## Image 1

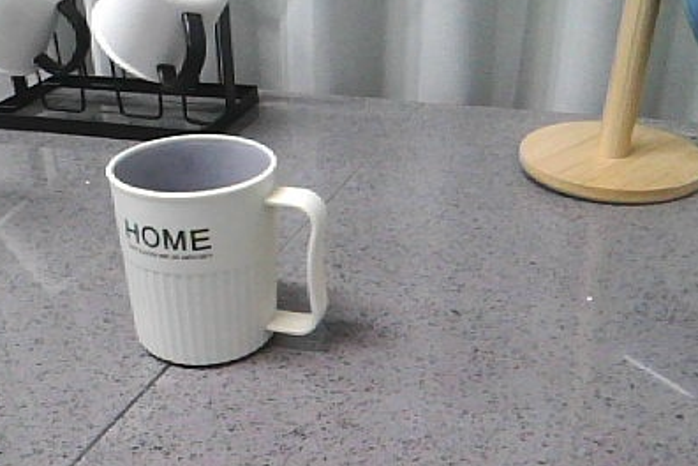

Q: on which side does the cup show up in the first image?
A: left
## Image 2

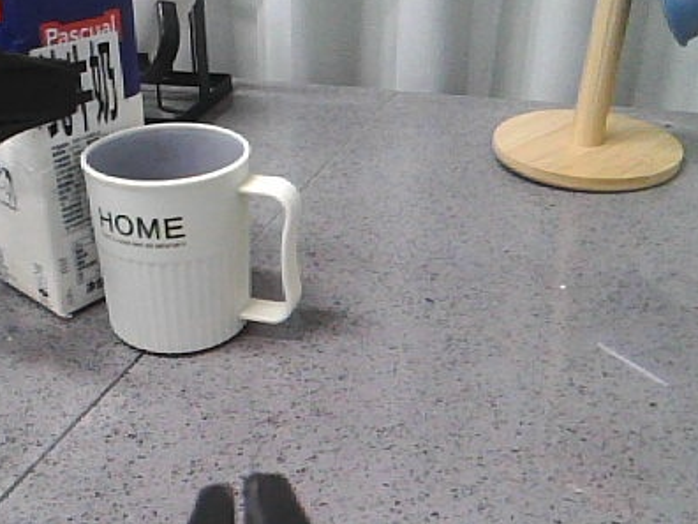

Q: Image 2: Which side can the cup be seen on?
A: left
